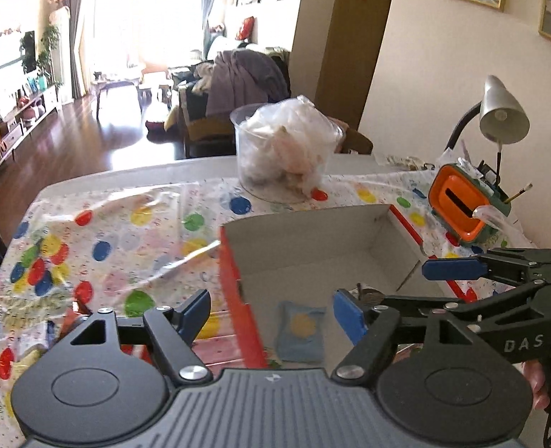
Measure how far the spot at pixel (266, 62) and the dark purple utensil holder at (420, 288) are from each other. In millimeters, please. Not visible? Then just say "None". None
